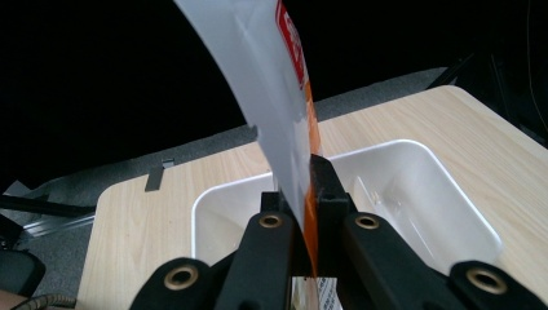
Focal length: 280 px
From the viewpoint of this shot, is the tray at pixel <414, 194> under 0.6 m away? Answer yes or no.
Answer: yes
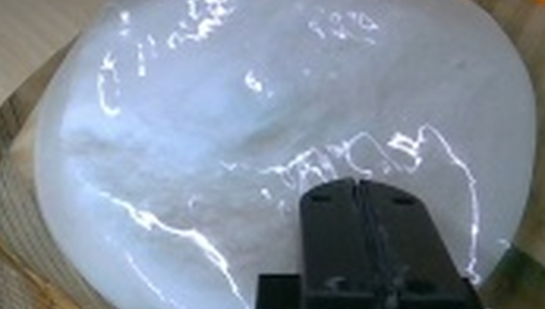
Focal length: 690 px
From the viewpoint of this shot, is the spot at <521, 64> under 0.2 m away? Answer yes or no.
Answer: yes
